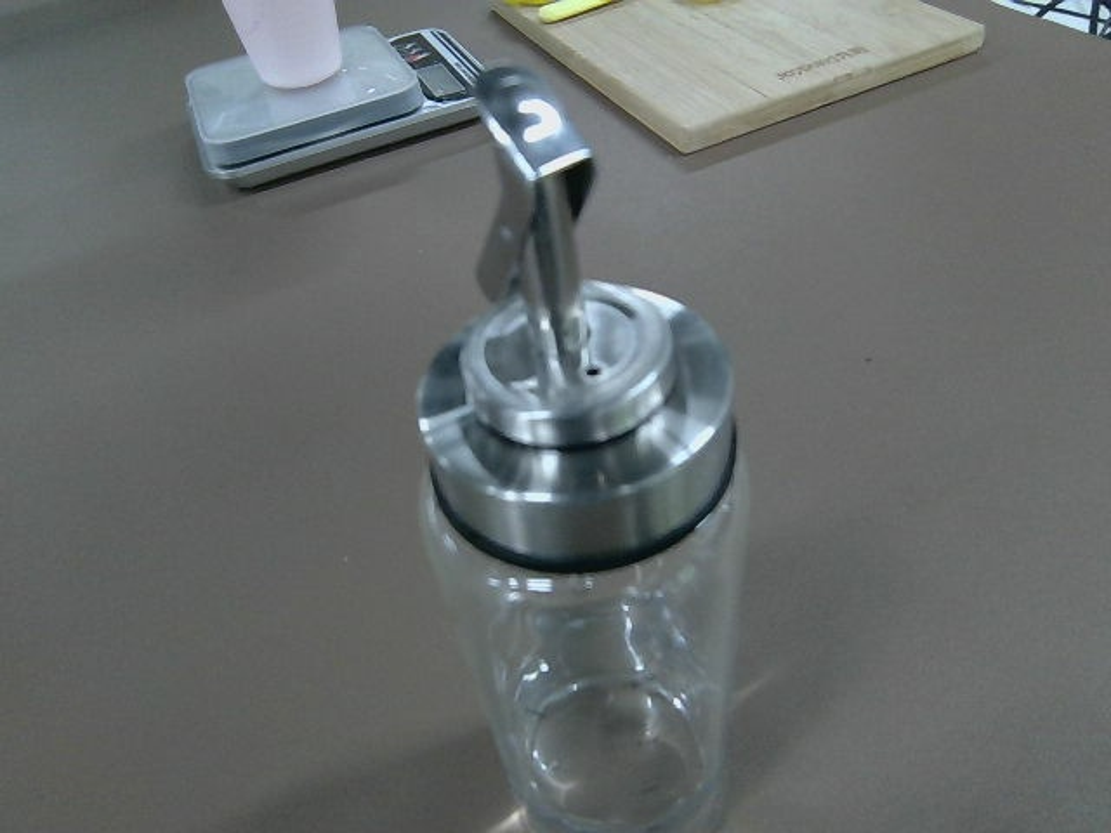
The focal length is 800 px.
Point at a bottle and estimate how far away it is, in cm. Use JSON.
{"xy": [584, 502], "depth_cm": 11.6}
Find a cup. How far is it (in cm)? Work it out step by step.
Pixel: (290, 35)
Edges: (243, 44), (339, 44)
Apparent span = 339 - 243 = 96 px
True span ≈ 6.0 cm
Depth = focal length · true span / apparent span = 800 · 6.0 / 96 = 50.0 cm
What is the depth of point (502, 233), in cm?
11.0
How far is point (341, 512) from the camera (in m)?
0.329
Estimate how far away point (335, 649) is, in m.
0.286
